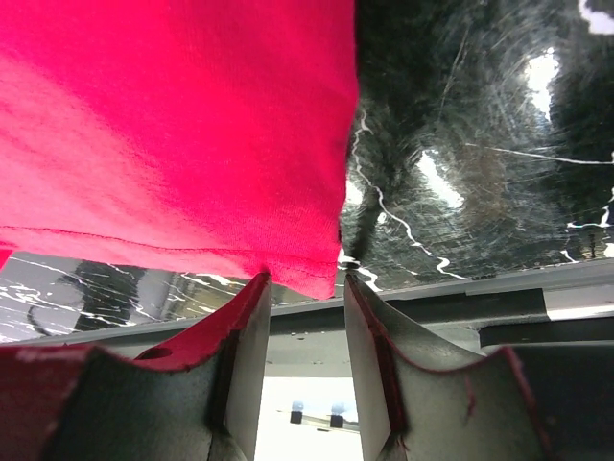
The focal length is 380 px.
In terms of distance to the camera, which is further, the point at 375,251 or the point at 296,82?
the point at 375,251

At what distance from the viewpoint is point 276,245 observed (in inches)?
5.07

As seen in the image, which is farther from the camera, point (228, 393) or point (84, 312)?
point (84, 312)

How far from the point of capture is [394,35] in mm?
63

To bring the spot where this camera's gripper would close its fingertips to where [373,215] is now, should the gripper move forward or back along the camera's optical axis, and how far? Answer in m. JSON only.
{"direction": "back", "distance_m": 0.038}

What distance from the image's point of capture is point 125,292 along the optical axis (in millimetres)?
212

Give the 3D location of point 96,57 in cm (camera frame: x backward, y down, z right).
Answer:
(-7.3, -3.5, -4.2)

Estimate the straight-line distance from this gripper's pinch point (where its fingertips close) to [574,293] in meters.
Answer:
0.110

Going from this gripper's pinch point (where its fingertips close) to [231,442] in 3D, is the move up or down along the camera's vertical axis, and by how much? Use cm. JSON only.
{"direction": "down", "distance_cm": 2.5}

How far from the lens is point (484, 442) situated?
0.131ft

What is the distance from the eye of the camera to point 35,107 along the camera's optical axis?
8.7cm

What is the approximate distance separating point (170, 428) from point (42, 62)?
0.075 metres

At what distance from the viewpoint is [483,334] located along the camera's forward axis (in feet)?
0.605

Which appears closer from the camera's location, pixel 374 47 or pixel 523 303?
pixel 374 47

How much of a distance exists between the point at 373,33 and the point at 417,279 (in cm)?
10.3

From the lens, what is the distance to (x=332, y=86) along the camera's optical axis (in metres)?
0.072

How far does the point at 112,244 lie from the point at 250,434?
0.089 metres

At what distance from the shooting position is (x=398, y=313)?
0.340ft

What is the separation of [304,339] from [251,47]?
8.17 inches

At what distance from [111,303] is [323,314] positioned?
13.5cm

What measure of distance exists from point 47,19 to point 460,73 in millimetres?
75

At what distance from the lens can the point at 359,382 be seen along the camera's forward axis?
112mm

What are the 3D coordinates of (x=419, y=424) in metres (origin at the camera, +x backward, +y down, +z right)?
(-0.057, 0.029, 0.017)

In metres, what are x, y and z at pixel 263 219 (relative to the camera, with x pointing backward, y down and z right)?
(-0.116, -0.005, -0.015)

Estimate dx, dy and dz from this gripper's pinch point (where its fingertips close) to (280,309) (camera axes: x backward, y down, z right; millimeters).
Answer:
(-93, 29, -18)

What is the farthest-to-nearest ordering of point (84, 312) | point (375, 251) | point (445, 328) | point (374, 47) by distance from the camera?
1. point (84, 312)
2. point (445, 328)
3. point (375, 251)
4. point (374, 47)

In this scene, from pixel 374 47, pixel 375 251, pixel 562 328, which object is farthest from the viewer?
pixel 562 328
